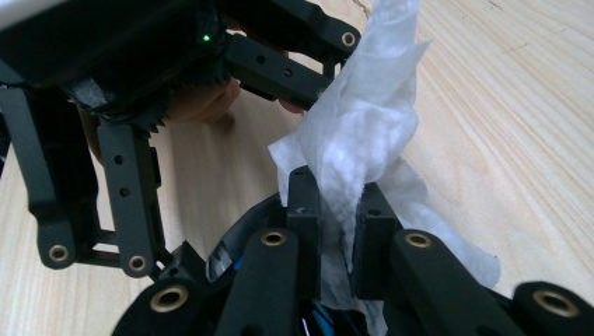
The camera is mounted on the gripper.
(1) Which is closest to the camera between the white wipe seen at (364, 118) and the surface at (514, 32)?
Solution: The white wipe seen at (364, 118), by the look of it.
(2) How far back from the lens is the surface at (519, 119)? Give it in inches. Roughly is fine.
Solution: Somewhere near 6 in.
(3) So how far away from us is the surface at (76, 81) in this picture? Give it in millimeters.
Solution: Estimated at 87 mm.
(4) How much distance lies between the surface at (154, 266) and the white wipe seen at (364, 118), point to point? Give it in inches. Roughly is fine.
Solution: I get 3 in.
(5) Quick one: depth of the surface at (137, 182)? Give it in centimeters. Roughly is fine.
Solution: About 10 cm.
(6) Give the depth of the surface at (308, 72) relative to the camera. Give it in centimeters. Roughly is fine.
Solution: It's roughly 11 cm from the lens.
